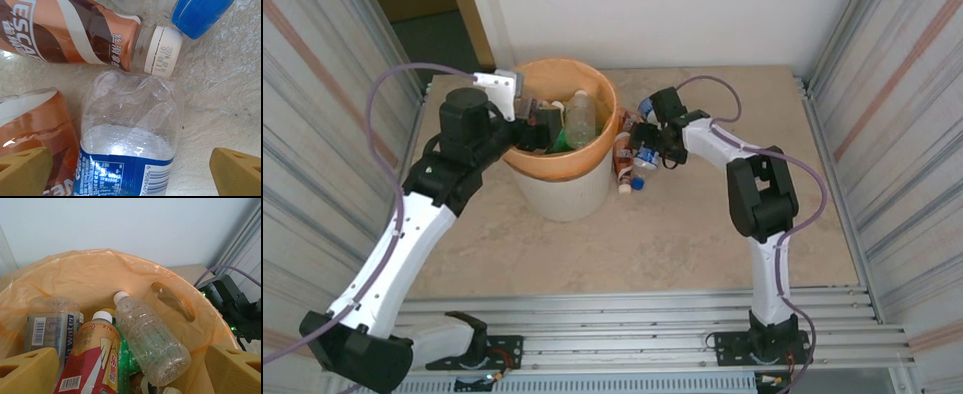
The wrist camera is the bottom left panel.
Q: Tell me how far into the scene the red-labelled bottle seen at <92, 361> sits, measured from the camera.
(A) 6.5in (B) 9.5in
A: (A)
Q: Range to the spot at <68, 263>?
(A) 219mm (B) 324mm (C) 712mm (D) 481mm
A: (A)
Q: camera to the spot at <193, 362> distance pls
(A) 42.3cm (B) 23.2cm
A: (B)
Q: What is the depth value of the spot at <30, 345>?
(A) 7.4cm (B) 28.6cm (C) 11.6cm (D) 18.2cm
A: (D)
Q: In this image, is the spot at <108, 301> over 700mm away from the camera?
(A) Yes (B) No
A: (B)
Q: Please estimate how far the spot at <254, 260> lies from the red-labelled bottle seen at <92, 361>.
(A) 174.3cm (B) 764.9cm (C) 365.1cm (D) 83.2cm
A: (D)
